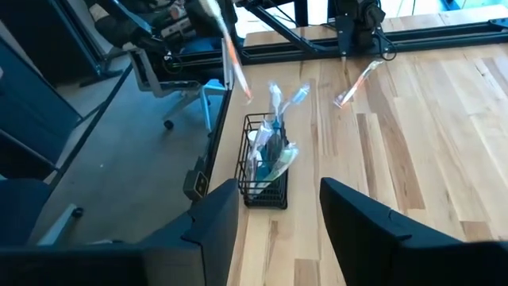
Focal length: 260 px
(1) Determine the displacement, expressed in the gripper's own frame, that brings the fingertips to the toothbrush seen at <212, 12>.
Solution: Go 83 mm left, 104 mm up and 334 mm forward.
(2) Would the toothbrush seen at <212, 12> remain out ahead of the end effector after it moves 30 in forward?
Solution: No.
